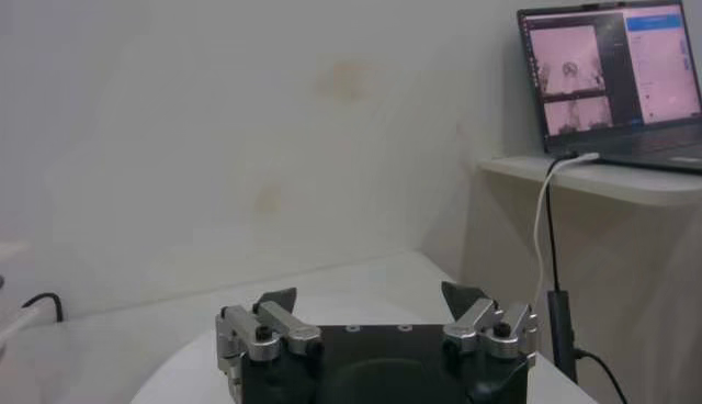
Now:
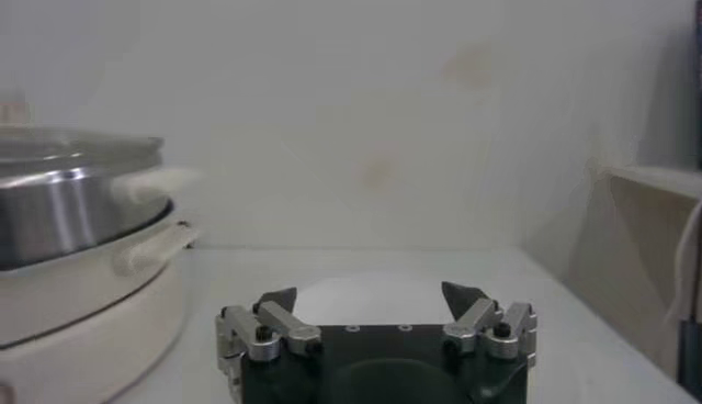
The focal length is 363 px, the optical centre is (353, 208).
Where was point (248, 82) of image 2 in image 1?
[101, 127]
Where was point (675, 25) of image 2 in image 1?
[506, 35]
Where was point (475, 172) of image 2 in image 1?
[361, 186]
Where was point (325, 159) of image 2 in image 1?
[204, 196]
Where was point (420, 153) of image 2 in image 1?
[303, 175]
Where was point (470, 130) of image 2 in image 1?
[348, 146]
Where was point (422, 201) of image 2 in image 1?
[315, 222]
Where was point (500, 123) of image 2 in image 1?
[375, 136]
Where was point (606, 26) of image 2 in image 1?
[451, 39]
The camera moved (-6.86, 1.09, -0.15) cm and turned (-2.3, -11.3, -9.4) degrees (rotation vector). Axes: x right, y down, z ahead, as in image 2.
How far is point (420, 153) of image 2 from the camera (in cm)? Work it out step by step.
Match in image 1: (303, 175)
Lens distortion: small
Corrected for the turn = (303, 175) rotated by (2.3, 11.3, 9.4) degrees = (382, 159)
Parallax in x = 382 - 420 = -38 px
Pixels from centre = 382 - 353 = 29 px
Depth = (focal length * move right - pixels from centre * move ahead) / parallax = (363 * (-6.86) - 29 * (-0.15)) / (-38) = (-2490.18 - (-4.35)) / (-38) = -2485.83 / (-38) = 65.4 cm
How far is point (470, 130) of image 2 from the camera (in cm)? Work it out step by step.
Match in image 1: (348, 146)
Lens distortion: small
Corrected for the turn = (348, 146) rotated by (2.3, 11.3, 9.4) degrees = (432, 136)
Parallax in x = 432 - 470 = -38 px
Pixels from centre = 432 - 353 = 79 px
Depth = (focal length * move right - pixels from centre * move ahead) / parallax = (363 * (-6.86) - 79 * (-0.15)) / (-38) = (-2490.18 - (-11.85)) / (-38) = -2478.33 / (-38) = 65.2 cm
